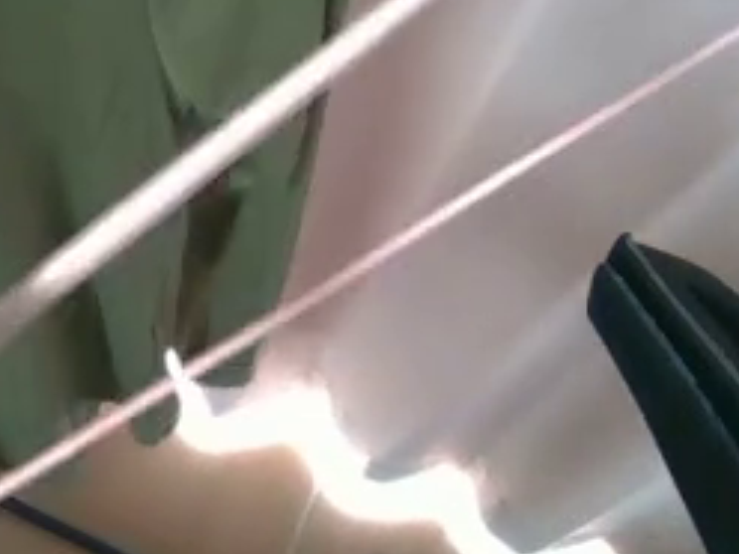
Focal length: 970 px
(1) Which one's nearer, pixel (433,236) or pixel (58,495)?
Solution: pixel (433,236)
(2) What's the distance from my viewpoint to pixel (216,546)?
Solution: about 102.0 centimetres
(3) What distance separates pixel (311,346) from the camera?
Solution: about 92.6 centimetres
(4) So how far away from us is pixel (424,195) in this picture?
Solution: about 69.4 centimetres
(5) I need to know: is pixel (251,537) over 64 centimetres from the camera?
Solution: yes
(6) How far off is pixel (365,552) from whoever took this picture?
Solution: about 106.2 centimetres
